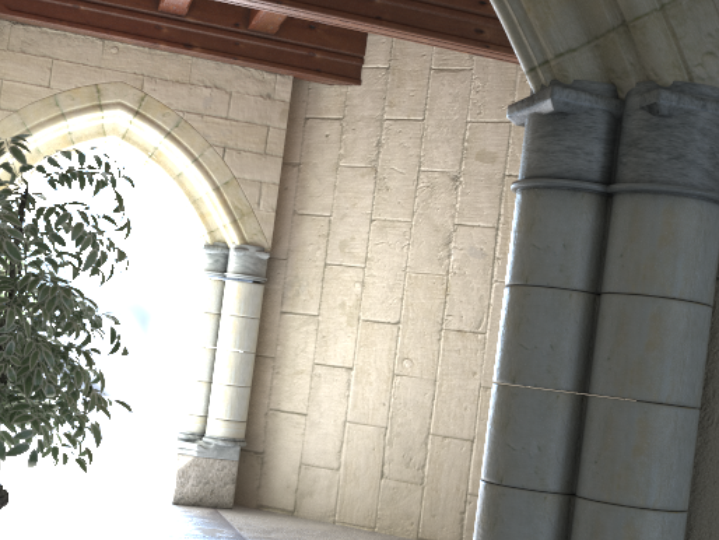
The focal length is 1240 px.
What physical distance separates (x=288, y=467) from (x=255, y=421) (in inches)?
16.5

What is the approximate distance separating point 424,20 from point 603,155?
436cm

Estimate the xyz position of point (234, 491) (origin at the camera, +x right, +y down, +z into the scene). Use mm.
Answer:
(-833, 1479, 8233)

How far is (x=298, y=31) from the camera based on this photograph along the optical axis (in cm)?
837

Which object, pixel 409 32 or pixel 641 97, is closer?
pixel 641 97

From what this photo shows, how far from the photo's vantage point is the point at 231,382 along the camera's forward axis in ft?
27.1

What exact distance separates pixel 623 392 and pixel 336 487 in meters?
5.63

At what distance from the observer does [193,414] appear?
841 centimetres

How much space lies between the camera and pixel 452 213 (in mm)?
8000

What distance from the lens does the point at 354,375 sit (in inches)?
323

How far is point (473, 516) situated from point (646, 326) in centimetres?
515

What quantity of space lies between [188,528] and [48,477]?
202 cm

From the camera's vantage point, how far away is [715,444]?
2.79 meters

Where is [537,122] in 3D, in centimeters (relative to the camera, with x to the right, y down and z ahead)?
(42, -34, 289)

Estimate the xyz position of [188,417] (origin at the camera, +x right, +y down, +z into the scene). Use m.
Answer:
(-1.15, 1.00, 8.37)

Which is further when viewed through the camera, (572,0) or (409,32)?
(409,32)

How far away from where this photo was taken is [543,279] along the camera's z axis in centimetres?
282

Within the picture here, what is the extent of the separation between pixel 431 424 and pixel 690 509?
509 centimetres

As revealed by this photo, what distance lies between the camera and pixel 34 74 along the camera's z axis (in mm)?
8066

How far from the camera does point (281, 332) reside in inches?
336

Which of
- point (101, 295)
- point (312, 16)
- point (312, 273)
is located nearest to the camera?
point (312, 16)

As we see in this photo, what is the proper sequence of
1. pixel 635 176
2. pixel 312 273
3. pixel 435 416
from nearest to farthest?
pixel 635 176
pixel 435 416
pixel 312 273

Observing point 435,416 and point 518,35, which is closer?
point 518,35
